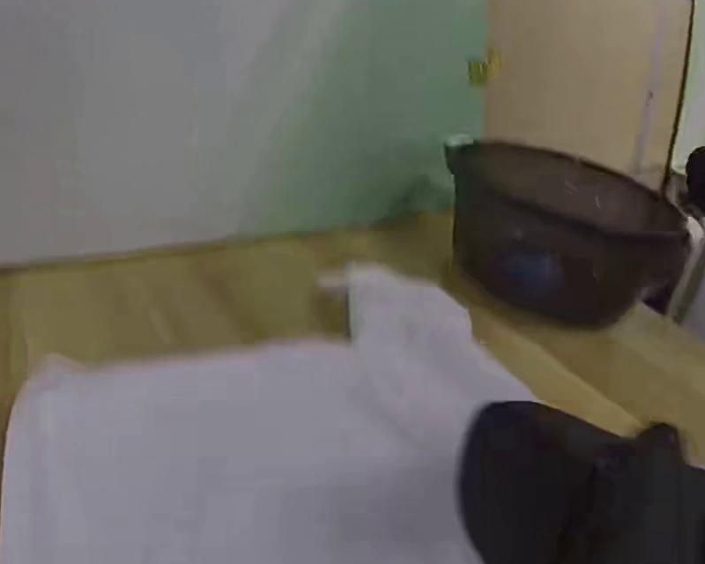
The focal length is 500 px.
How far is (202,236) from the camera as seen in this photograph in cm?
52.4

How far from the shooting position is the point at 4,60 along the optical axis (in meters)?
0.33

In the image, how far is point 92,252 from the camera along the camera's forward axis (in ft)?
1.50

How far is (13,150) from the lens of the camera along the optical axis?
36.8cm

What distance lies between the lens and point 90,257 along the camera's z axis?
45.7 centimetres

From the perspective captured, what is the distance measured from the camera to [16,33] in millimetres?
328
